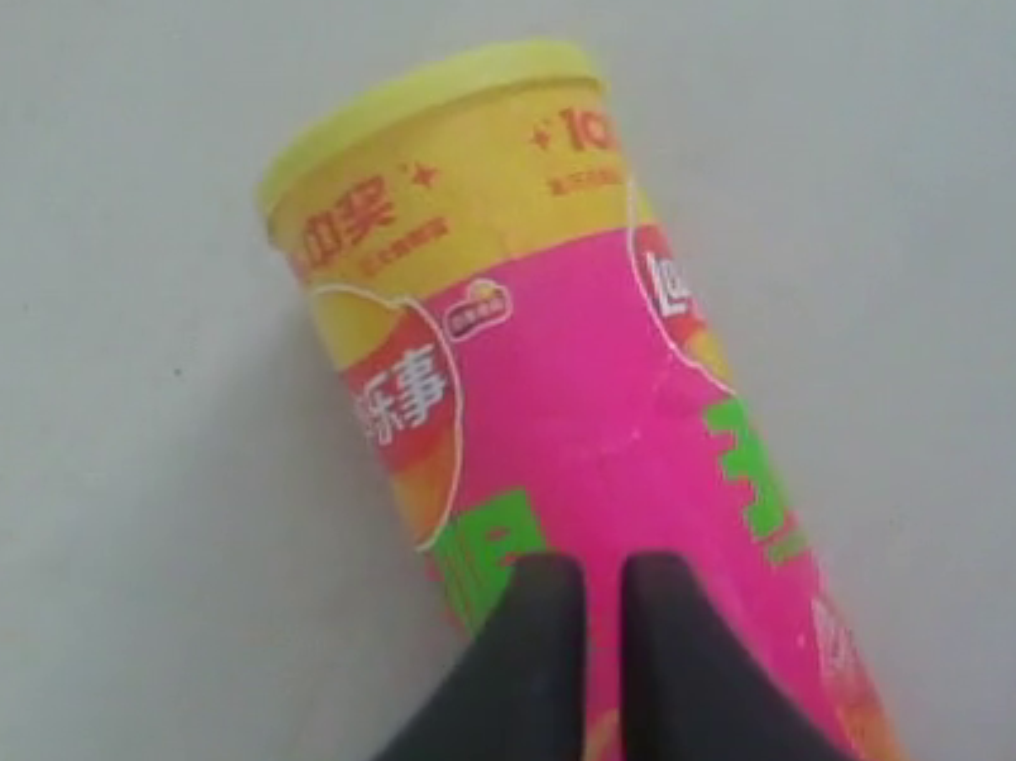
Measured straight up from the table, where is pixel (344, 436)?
0.0cm.
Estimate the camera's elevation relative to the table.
25.8cm.
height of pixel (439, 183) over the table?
8.3cm.
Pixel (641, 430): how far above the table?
7.8cm.
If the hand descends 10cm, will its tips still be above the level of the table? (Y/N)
Y.
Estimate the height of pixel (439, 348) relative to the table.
7.9cm.
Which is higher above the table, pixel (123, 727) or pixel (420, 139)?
Pixel (420, 139).
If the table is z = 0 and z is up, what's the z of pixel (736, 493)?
7.1cm.
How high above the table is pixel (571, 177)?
7.8cm.
